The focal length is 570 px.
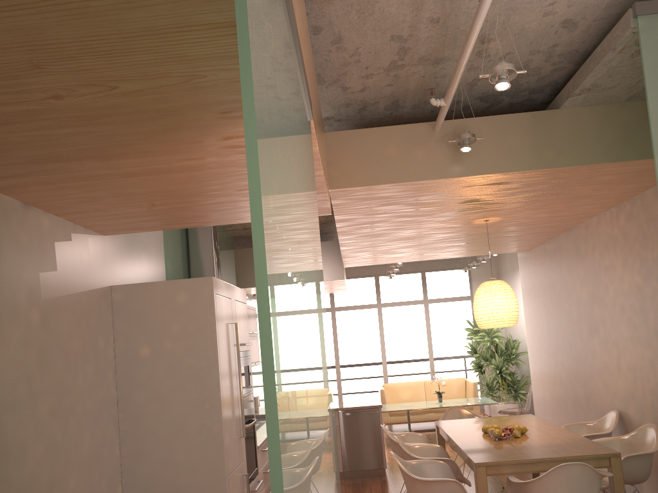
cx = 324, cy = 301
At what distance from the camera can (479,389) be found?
11321 mm

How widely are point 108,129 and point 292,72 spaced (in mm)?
1066

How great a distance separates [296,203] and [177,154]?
149 centimetres

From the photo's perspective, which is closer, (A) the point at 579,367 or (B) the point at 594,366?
(B) the point at 594,366

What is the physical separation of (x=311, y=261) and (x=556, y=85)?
10.8ft

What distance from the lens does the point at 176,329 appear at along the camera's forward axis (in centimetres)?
391

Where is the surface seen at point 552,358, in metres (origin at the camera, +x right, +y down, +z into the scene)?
(2.93, 0.74, 7.32)

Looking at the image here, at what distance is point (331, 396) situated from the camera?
1.80 metres

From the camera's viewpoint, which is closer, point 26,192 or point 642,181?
point 26,192

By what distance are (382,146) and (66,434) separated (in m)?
2.67

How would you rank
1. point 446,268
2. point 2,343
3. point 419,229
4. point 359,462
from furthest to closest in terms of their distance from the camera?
point 446,268, point 359,462, point 419,229, point 2,343

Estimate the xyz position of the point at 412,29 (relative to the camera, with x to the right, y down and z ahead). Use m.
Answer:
(0.47, -1.46, 3.05)

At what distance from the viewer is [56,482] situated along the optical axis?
305cm

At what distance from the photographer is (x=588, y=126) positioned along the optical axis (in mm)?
3791

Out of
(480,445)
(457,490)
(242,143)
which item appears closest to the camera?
(242,143)

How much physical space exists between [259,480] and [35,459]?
2.30m

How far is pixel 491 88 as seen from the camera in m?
3.88

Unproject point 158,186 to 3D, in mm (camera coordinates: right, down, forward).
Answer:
(-843, -584, 2874)

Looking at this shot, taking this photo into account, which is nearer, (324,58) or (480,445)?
(324,58)

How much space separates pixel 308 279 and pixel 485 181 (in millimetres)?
3059

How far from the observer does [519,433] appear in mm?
4874

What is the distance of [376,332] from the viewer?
488 inches

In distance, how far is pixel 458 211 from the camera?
4.91 m
